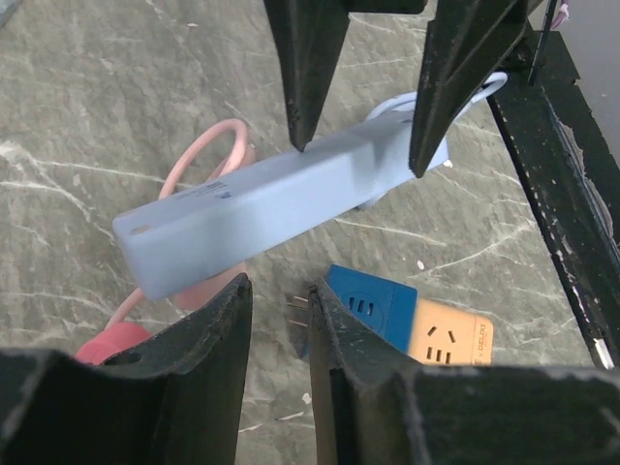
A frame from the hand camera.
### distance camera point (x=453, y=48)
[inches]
5.8 inches or so.

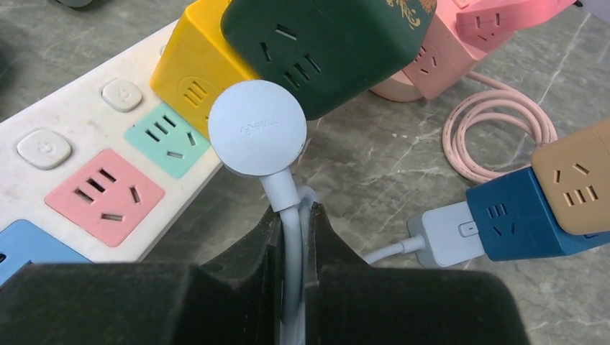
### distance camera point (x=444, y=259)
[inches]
9.3 inches or so.

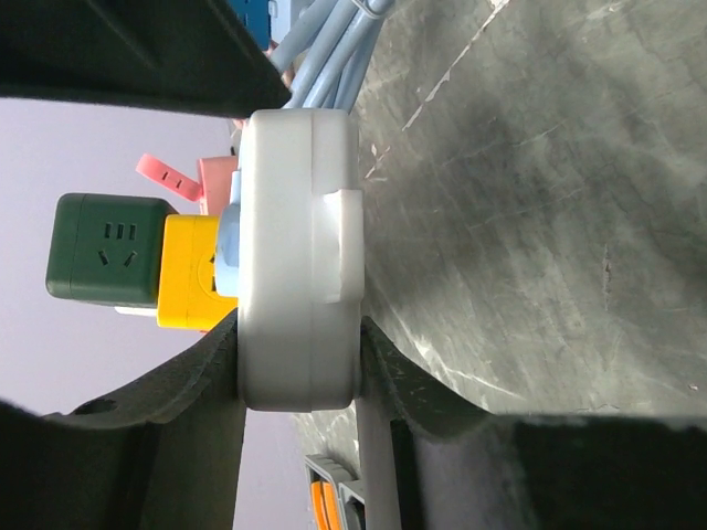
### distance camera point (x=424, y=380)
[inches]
3.7 inches or so.

